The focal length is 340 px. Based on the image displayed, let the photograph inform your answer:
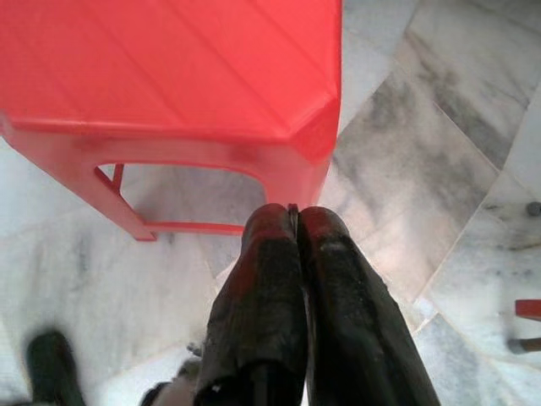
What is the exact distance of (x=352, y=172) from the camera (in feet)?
2.262

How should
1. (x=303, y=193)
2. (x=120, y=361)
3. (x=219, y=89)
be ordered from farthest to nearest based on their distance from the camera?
1. (x=120, y=361)
2. (x=303, y=193)
3. (x=219, y=89)

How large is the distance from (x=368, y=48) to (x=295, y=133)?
63.6 centimetres

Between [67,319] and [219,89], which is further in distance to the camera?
[67,319]

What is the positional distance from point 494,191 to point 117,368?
80.6 centimetres

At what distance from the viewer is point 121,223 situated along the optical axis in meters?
0.506

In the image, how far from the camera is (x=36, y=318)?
0.603 meters

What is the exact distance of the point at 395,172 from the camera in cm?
69.6

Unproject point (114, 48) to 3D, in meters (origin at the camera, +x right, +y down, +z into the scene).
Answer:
(-0.106, -0.105, 0.237)

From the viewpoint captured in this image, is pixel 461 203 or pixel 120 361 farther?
pixel 461 203

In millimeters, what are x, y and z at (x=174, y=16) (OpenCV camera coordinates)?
(-66, -130, 243)

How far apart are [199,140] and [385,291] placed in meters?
0.186

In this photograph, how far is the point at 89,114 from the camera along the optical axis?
22.7 cm

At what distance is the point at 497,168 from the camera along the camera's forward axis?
0.712 m

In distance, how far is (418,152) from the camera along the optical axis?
2.326ft

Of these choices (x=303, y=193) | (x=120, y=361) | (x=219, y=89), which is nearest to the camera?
(x=219, y=89)

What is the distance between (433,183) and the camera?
69.7 centimetres

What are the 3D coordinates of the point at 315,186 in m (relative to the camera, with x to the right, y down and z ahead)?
(0.044, -0.011, 0.309)

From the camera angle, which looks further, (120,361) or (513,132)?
(513,132)

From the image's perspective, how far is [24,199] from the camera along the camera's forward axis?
639 millimetres

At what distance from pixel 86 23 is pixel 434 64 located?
751mm

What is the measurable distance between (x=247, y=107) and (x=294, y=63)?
0.047 meters

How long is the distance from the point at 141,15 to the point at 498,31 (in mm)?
905
